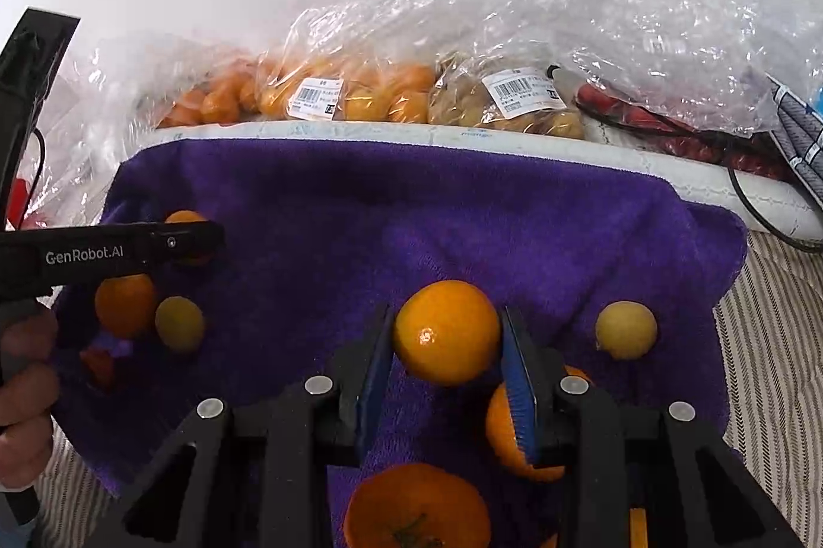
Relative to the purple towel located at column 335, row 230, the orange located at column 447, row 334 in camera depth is closer.
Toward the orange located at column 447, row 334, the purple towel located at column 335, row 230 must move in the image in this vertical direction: down.
